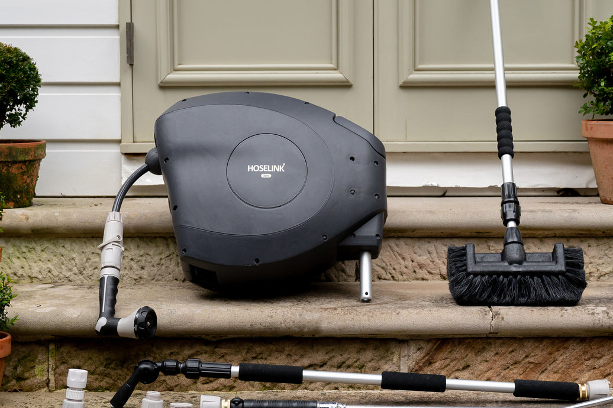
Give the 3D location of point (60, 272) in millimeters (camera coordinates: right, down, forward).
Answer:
(-729, 204, 2263)

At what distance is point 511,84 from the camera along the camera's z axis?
2611 millimetres

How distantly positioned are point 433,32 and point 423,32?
0.11 feet

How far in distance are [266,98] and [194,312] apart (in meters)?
0.63

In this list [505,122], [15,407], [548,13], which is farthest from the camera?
[548,13]

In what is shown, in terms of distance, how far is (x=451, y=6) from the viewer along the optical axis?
262 cm

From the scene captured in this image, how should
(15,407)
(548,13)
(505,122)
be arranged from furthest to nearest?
(548,13)
(505,122)
(15,407)

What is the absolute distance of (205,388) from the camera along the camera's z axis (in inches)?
73.2

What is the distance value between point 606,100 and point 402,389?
1250mm

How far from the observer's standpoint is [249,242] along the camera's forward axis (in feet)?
6.21

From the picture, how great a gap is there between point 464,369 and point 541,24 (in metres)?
1.36

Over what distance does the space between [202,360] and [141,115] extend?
3.72 ft

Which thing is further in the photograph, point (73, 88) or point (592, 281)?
point (73, 88)

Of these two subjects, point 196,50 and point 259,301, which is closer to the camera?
point 259,301

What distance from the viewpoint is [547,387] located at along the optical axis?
65.7 inches

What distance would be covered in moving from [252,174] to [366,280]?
40 cm

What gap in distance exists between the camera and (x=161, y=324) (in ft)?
5.98

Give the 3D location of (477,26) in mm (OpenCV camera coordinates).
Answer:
(601, -624, 2624)

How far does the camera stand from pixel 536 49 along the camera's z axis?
2620mm

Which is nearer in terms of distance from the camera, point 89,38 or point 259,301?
point 259,301

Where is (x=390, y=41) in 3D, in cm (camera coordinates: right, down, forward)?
(29, -57, 262)

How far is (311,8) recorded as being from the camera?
2.63 metres

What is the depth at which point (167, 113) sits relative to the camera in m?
2.02
